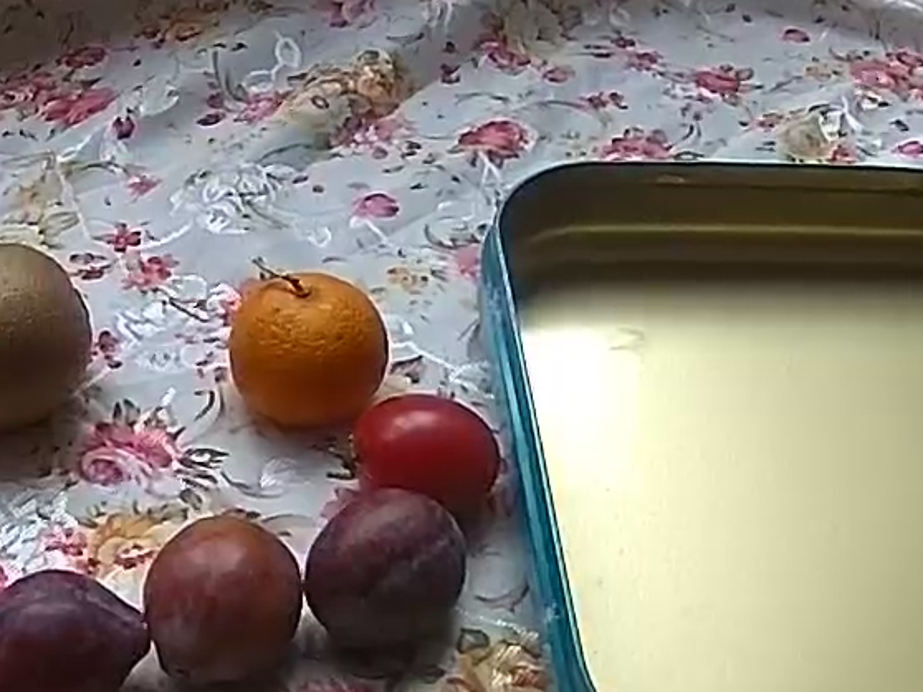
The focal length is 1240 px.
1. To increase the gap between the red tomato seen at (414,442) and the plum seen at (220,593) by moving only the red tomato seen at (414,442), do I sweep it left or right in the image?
right
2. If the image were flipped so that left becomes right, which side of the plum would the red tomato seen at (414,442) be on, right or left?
left
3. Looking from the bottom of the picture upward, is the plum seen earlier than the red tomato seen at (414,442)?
yes
